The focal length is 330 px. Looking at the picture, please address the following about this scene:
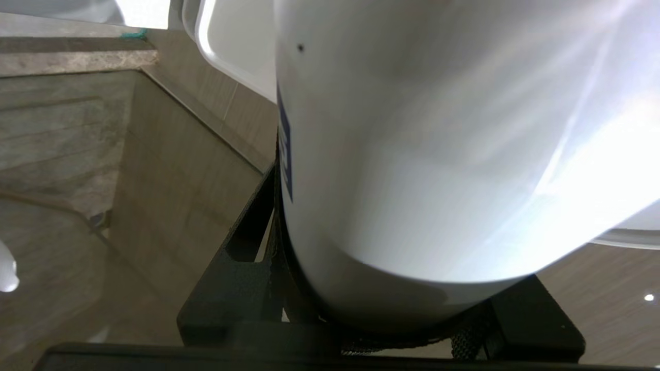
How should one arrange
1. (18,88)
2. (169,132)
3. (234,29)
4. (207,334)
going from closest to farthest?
(207,334), (234,29), (18,88), (169,132)

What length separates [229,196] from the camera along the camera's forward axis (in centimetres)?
79.3

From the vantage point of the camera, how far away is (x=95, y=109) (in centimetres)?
72.3

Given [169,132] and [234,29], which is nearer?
[234,29]

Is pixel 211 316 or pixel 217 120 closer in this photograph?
pixel 211 316

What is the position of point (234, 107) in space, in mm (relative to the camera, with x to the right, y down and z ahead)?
(-204, -165, 697)

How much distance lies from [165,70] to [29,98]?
0.243 meters

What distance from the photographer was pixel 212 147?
751mm

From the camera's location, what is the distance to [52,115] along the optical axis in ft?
2.171

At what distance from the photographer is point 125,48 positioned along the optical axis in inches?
26.56

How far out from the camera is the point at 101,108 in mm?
731

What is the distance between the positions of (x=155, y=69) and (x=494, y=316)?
0.831 m

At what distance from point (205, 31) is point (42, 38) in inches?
20.67

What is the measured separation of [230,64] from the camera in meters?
0.285

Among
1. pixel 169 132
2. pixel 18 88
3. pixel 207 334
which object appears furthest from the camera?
pixel 169 132

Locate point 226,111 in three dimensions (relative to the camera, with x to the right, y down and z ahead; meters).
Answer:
(-0.226, -0.160, 0.709)

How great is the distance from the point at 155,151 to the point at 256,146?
11.88 inches

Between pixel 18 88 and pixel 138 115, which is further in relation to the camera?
pixel 138 115

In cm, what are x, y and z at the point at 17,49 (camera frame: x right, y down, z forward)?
(-51.1, -22.2, 53.7)

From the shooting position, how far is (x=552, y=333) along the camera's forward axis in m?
0.068

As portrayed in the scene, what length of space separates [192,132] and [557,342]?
0.795 meters

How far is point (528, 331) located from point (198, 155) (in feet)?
2.624

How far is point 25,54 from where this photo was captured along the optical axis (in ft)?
1.771
